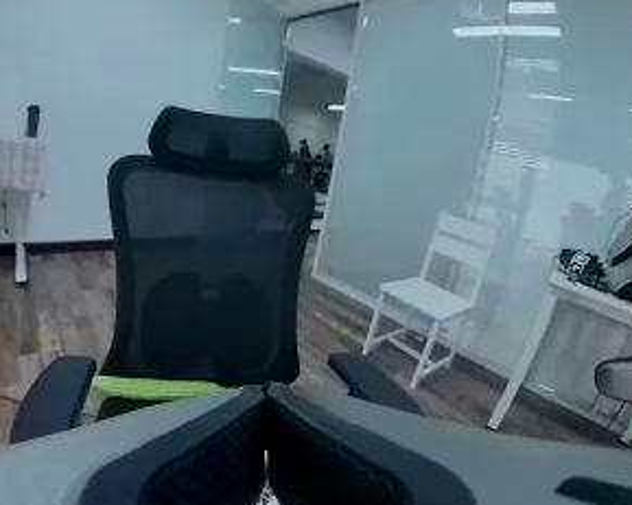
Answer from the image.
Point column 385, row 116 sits 2.3 m from the camera.
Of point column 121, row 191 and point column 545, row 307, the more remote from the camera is point column 545, row 307.
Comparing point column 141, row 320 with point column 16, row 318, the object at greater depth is point column 16, row 318.
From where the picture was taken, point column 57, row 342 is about 1.3 m away.
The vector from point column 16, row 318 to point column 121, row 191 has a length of 1.4 m.
